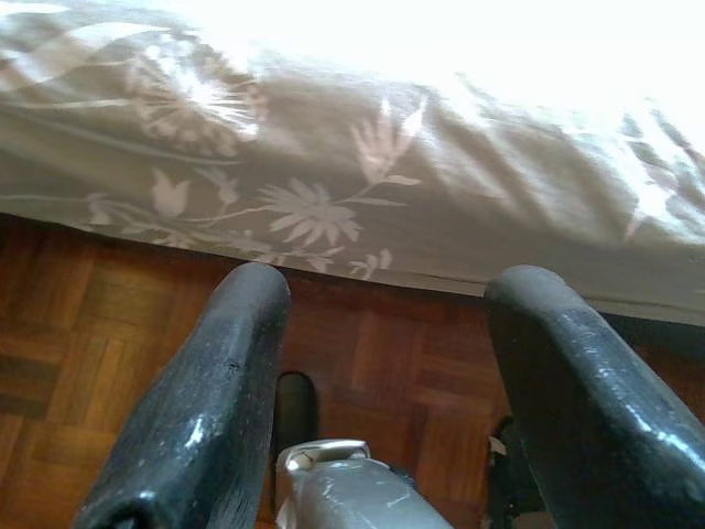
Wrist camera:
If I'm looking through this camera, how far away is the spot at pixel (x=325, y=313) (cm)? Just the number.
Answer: 69.8
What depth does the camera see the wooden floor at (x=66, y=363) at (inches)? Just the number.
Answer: 25.5
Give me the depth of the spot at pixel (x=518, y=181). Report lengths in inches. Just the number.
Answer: 12.2
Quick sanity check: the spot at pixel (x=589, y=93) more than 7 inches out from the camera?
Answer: Yes.
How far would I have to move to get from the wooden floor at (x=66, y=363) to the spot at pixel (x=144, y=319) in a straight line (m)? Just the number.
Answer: 0.124
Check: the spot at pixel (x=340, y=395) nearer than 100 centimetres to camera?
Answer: Yes.
